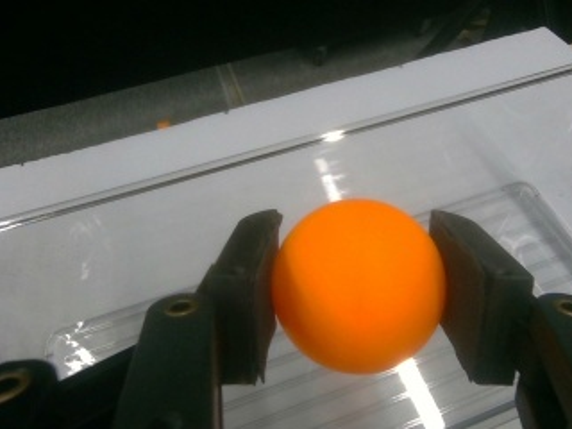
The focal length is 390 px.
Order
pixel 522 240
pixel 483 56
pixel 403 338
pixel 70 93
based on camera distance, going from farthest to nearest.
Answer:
pixel 70 93 > pixel 483 56 > pixel 522 240 > pixel 403 338

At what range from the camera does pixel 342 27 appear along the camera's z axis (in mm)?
1232

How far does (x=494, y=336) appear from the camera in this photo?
0.068m

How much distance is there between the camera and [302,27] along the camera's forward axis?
119.0cm

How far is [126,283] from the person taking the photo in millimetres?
192

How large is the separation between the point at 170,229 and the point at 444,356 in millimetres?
144

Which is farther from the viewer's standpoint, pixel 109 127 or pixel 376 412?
pixel 109 127

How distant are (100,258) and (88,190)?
0.165 feet

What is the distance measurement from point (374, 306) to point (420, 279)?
12 millimetres

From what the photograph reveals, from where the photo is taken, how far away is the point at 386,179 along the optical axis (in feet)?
0.692

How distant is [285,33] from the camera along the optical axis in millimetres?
1188

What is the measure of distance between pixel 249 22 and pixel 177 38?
0.205m

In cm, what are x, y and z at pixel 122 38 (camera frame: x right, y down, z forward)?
(-43.2, -46.8, 106.8)

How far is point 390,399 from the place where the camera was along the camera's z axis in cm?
15.0

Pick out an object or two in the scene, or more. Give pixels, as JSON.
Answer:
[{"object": "tray", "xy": [567, 134]}, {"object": "orange ball", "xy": [360, 285]}]

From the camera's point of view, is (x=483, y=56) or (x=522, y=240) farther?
(x=483, y=56)

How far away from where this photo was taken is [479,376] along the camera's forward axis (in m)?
0.072

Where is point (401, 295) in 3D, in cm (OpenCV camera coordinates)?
(2.2, 1.6, 7.4)
